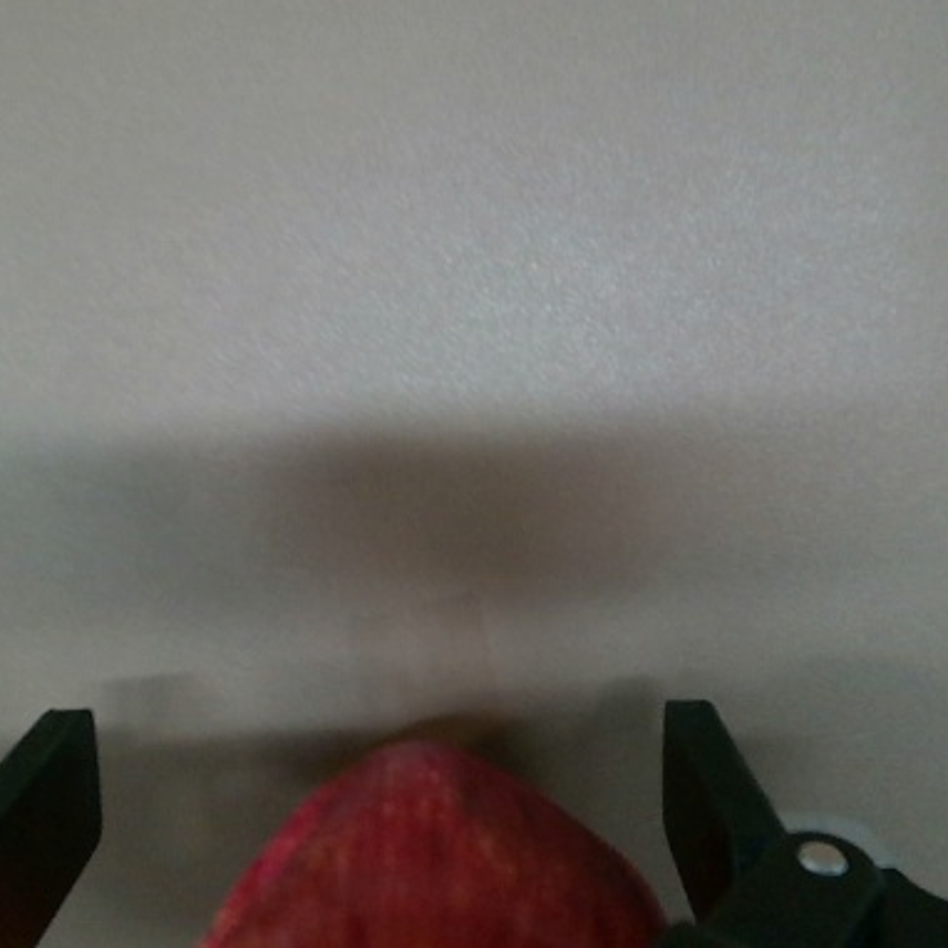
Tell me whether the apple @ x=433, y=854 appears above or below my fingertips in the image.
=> Below.
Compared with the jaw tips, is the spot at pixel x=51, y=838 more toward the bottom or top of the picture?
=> Bottom.
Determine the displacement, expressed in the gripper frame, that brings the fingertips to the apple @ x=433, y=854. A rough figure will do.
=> 1 cm to the right, 0 cm down, 4 cm back.
